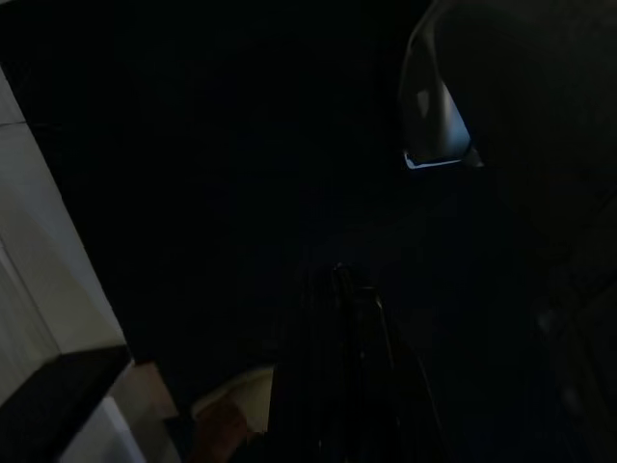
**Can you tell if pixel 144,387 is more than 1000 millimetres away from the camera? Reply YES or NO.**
NO

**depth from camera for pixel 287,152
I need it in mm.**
The camera is 541 millimetres from pixel 287,152.

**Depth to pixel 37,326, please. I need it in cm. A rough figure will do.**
Estimated at 64 centimetres.

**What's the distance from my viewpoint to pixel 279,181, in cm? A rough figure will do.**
Roughly 56 centimetres.

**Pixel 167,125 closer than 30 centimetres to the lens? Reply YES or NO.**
NO

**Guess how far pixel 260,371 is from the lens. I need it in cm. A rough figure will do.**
Maybe 67 centimetres.

